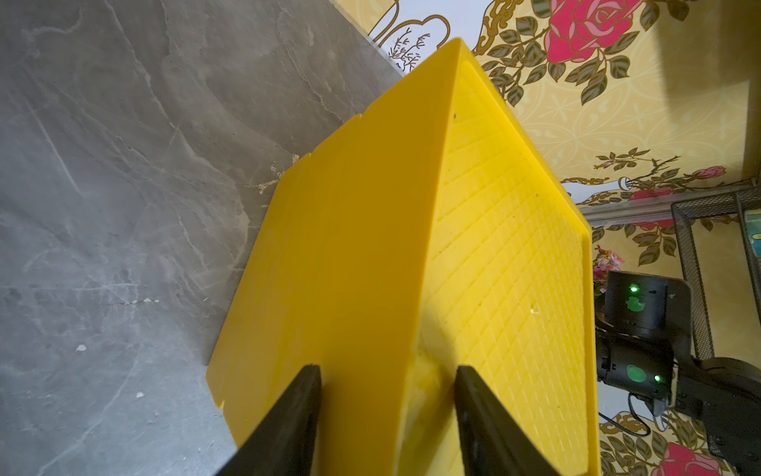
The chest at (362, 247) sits 4.8 centimetres from the gripper's fingertips.
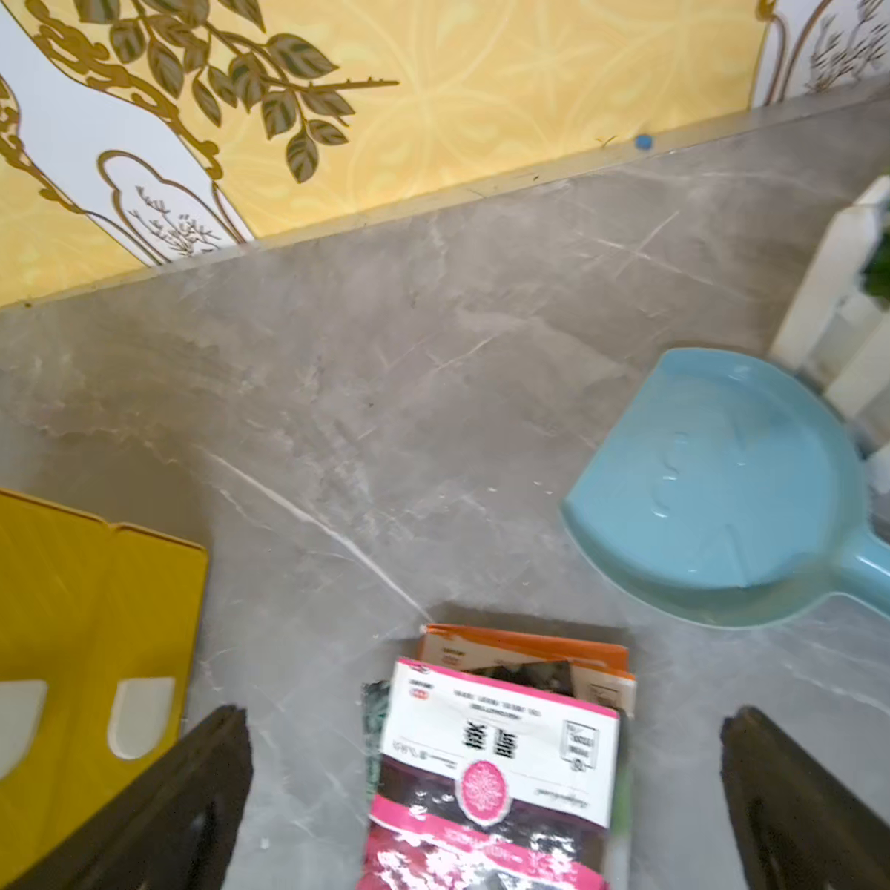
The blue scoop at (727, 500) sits 23.4 centimetres from the gripper's fingertips.
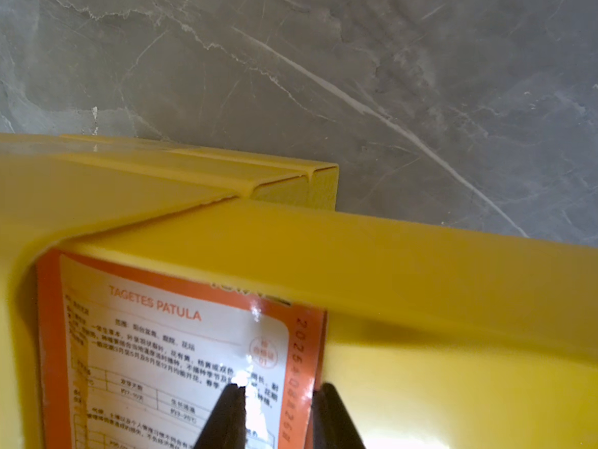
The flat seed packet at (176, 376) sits 3.8 centimetres from the gripper's fingertips.
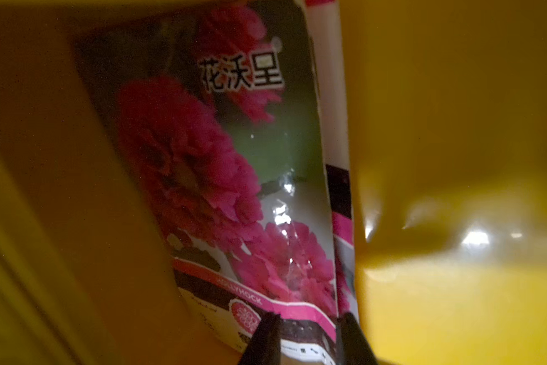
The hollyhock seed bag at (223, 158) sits 6.1 centimetres from the gripper's fingertips.
